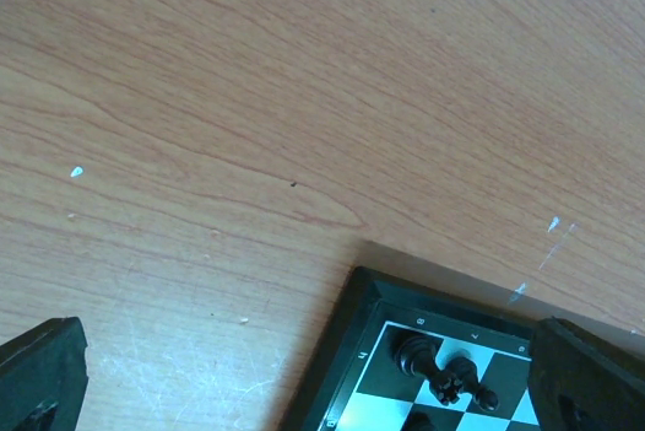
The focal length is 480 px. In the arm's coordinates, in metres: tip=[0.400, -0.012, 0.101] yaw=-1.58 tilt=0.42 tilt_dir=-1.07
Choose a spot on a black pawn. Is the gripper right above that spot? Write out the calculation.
Black pawn: pixel (465, 368)
Spot straight below the gripper: (220, 218)
Offset right in the picture: about 0.100 m
Offset up in the picture: about -0.074 m
Picture right, in the arm's axes = (cos(yaw), sin(yaw)) = (cos(-1.58), sin(-1.58)) = (-0.009, -1.000)
Picture up, in the arm's axes = (-sin(yaw), cos(yaw)) = (1.000, -0.009)
Move = offset right * picture right + offset up * picture up = 0.100 * (-0.009, -1.000) + (-0.074) * (1.000, -0.009) = (-0.075, -0.099) m
New position = tip + move = (0.400, -0.012) + (-0.075, -0.099) = (0.325, -0.111) m
Length of the move = sqrt((-0.075)^2 + (-0.099)^2) = 0.124 m
Lined up (within 0.02 m)? 0.124 >= 0.02, so no
